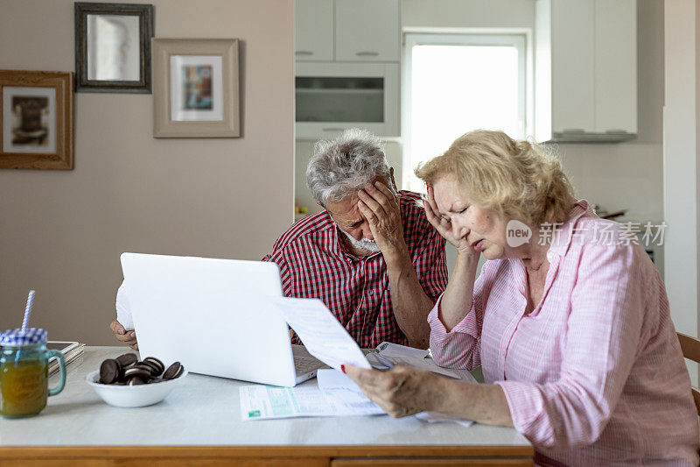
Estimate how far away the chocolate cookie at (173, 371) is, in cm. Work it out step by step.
Edges: (164, 380), (181, 363)
Real span ≈ 4.4 cm
Span in the image = sqrt((181 - 164)^2 + (380 - 363)^2) = 24 px
Focal length ≈ 660 px
Depth = focal length * real span / span in the image = 660 * 4.4 / 24 = 121.0 cm
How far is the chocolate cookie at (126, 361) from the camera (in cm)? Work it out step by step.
Edges: (118, 363), (136, 355)
Real span ≈ 3.9 cm
Span in the image = sqrt((136 - 118)^2 + (363 - 355)^2) = 20 px
Depth = focal length * real span / span in the image = 660 * 3.9 / 20 = 128.7 cm
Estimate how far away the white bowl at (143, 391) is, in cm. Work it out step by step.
Edges: (86, 377), (185, 377)
Real span ≈ 17.6 cm
Span in the image = 185 - 86 = 99 px
Depth = focal length * real span / span in the image = 660 * 17.6 / 99 = 117.3 cm
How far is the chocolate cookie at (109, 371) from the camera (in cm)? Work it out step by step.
Edges: (109, 358), (109, 384)
Real span ≈ 4.7 cm
Span in the image = 384 - 358 = 26 px
Depth = focal length * real span / span in the image = 660 * 4.7 / 26 = 119.3 cm
